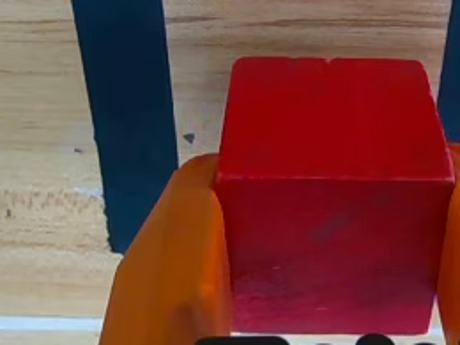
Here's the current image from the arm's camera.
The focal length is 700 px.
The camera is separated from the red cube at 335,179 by 11.4 centimeters.
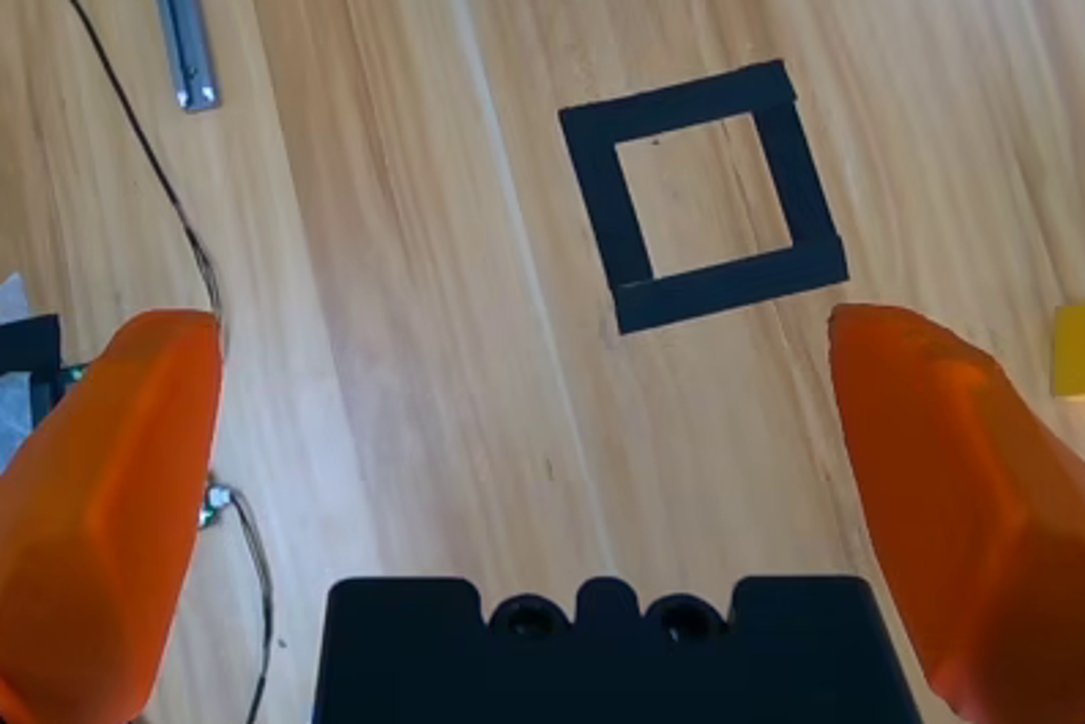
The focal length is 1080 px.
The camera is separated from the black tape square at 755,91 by 47.1 centimeters.
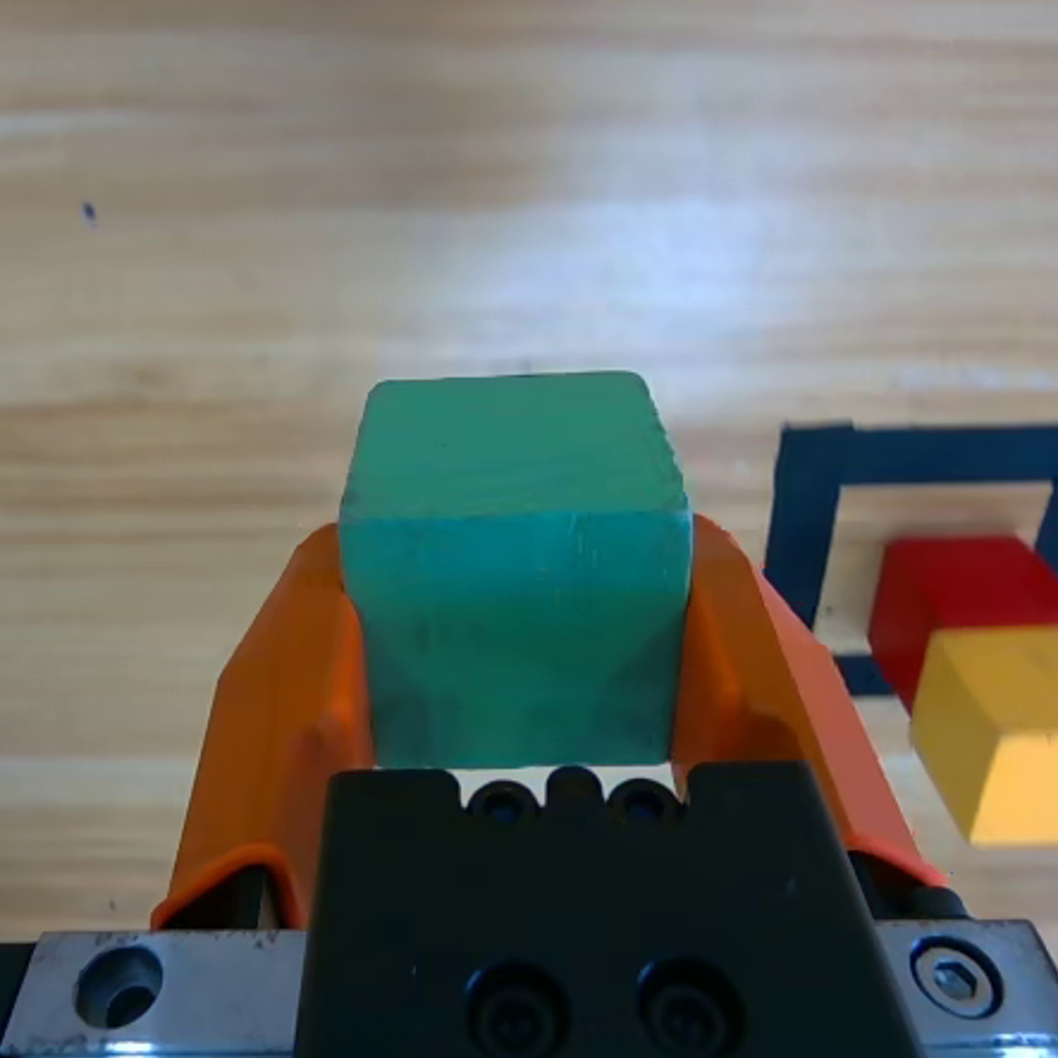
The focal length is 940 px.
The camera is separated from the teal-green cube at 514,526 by 11.1 centimeters.
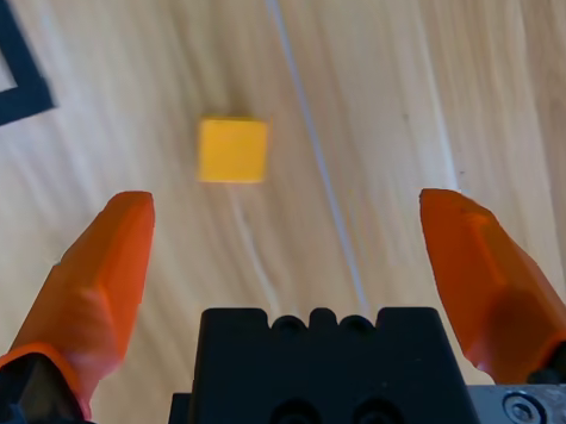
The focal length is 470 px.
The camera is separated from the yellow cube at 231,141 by 28.0 centimeters.
